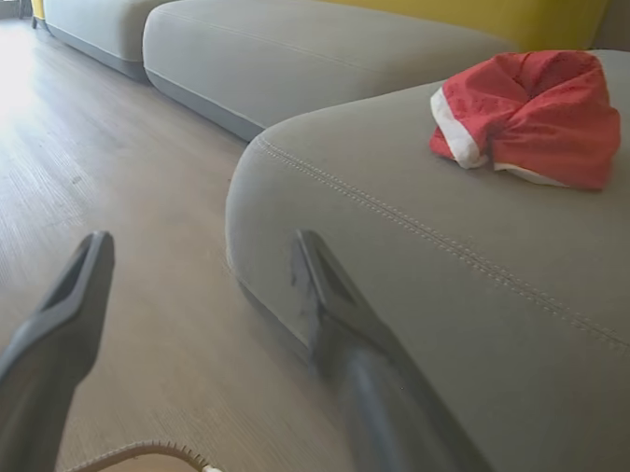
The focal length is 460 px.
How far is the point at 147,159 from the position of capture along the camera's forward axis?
48.32 inches

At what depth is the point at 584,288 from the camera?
41.2 centimetres

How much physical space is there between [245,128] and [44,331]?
1282 millimetres

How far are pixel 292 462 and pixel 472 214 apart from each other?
388mm

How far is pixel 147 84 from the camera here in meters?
1.751

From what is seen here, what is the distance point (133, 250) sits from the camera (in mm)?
905

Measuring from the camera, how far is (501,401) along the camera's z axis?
17.16 inches

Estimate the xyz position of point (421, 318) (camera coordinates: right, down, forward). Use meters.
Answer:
(0.097, 0.077, 0.476)

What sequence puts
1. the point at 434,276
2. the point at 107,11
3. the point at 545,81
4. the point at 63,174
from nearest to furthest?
the point at 434,276
the point at 545,81
the point at 63,174
the point at 107,11

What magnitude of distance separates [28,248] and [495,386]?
0.851 meters

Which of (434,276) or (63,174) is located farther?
(63,174)

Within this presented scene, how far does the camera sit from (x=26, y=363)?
6.4 centimetres

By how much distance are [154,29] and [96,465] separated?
144.4cm

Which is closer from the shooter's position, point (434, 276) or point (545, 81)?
point (434, 276)

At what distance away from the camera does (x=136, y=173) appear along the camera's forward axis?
1157 millimetres

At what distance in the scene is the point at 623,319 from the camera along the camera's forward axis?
396 millimetres

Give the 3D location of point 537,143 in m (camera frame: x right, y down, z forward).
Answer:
(0.215, -0.093, 0.497)

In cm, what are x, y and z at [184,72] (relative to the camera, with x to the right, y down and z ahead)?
(-42.1, -53.5, 141.2)

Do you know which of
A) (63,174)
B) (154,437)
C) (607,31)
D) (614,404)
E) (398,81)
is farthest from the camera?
(607,31)

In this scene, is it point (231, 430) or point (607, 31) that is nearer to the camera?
point (231, 430)

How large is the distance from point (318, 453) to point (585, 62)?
549mm

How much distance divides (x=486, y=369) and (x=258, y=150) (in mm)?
364

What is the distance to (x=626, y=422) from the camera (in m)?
0.387
